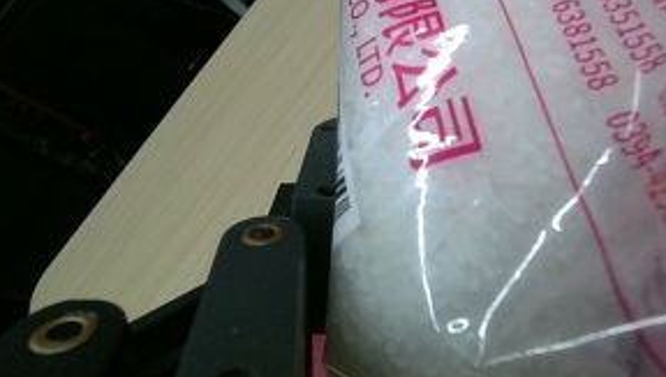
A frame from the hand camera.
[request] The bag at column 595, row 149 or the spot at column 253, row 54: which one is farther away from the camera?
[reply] The spot at column 253, row 54.
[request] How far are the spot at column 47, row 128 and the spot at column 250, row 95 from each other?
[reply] 148 cm.
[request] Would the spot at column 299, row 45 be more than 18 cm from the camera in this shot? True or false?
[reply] True.
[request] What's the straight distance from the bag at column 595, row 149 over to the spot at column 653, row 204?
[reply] 1 cm.
